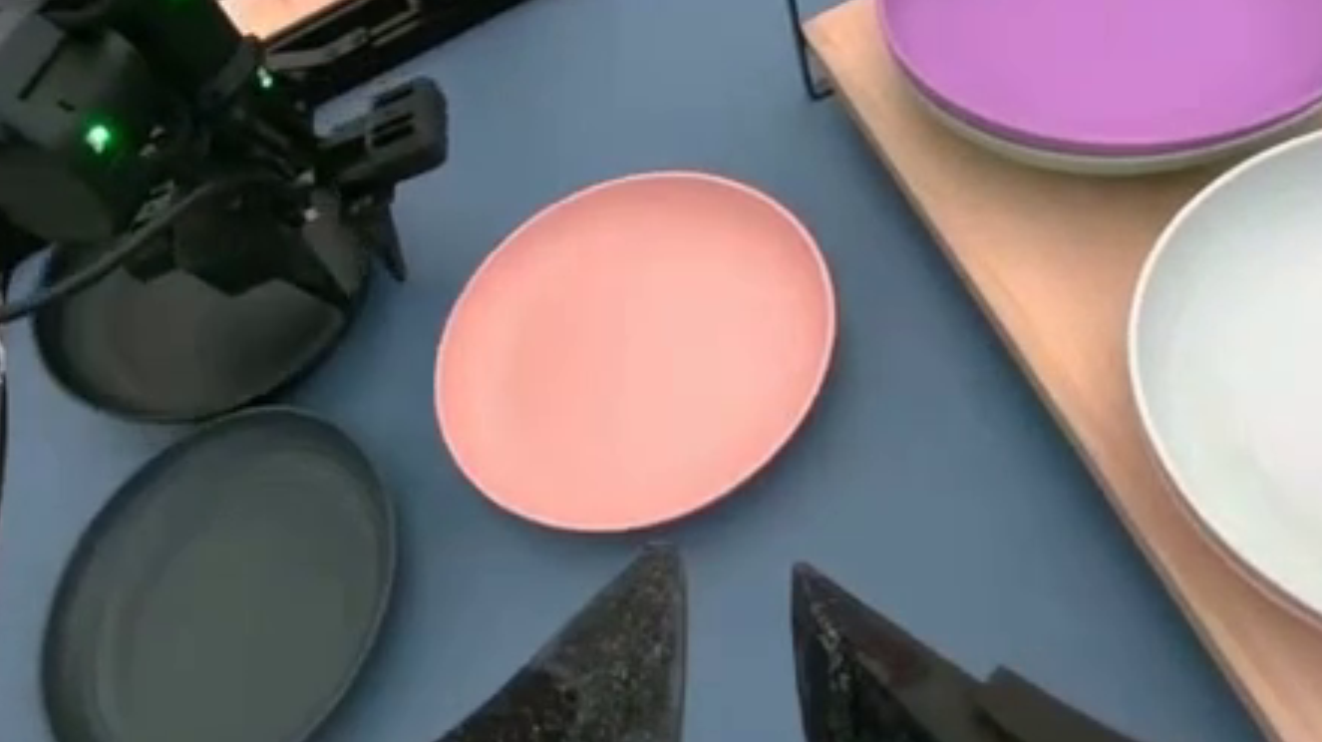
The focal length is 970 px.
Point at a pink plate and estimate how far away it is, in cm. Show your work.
Position in the image: (641, 327)
Endpoints: (489, 498), (781, 206)
Apparent size = sqrt((781 - 489)^2 + (498 - 206)^2) = 413 px
Actual size: about 19.3 cm
Depth = focal length * actual size / apparent size = 970 * 19.3 / 413 = 45.3 cm
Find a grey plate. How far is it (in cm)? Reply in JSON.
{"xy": [228, 569], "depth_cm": 48.0}
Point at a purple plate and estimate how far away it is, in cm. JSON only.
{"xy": [1135, 13], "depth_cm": 41.9}
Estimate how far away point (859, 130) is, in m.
0.460
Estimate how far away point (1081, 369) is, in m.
0.363
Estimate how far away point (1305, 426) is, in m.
0.328
